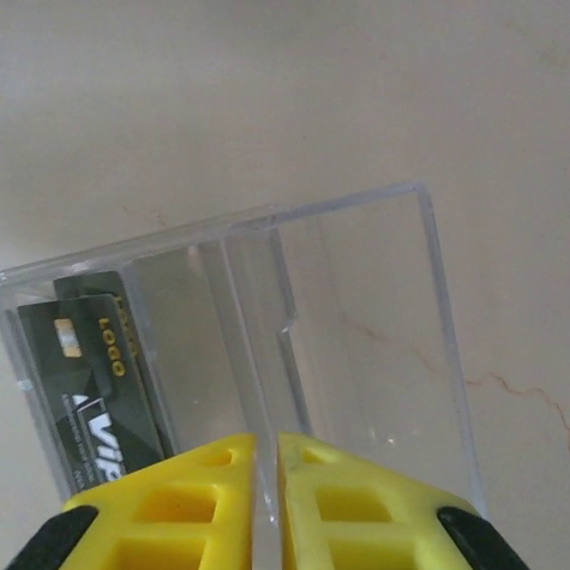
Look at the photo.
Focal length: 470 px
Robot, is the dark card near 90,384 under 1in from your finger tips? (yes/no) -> no
